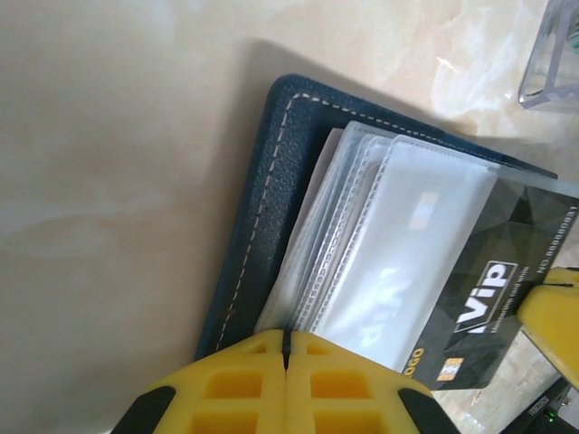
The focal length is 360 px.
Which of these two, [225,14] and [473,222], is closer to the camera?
[225,14]

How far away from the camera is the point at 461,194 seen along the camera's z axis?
4.02 inches

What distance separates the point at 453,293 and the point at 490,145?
5.5 centimetres

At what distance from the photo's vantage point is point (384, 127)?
8.4 cm

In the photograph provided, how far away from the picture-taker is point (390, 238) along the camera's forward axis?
3.64 inches

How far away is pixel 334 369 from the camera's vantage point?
0.070 meters

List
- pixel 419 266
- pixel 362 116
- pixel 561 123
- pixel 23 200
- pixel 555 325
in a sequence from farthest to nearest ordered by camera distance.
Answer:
1. pixel 561 123
2. pixel 555 325
3. pixel 419 266
4. pixel 362 116
5. pixel 23 200

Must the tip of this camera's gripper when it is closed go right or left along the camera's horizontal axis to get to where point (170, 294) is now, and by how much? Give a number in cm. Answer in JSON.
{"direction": "left", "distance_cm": 2.5}

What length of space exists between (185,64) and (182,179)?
0.067ft

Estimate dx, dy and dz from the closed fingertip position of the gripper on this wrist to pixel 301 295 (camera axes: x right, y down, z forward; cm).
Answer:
(0.4, -1.6, -0.9)

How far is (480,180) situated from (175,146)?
8.7 cm

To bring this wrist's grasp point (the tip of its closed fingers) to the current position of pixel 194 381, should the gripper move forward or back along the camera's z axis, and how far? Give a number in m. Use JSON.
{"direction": "back", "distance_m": 0.028}

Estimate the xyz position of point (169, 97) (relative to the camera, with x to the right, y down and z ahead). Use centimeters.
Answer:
(-2.0, -2.1, 6.1)

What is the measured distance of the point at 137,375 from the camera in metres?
0.079

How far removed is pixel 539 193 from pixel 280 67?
9.8 centimetres

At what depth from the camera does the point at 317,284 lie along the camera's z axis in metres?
0.085

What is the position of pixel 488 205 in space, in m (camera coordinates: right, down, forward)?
(0.063, -0.004, 0.109)

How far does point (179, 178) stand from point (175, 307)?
1.15 inches

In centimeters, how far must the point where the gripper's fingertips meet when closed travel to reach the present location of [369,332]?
2.8

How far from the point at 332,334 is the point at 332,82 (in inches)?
2.51

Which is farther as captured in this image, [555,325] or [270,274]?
[555,325]

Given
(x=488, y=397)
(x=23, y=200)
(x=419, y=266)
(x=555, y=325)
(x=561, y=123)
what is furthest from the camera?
(x=488, y=397)

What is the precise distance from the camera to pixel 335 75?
0.256 feet

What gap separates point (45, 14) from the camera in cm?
4.8

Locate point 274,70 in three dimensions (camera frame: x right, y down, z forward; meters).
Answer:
(-0.002, -0.029, 0.070)

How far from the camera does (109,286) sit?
6.8cm

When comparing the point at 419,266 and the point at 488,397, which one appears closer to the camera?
the point at 419,266
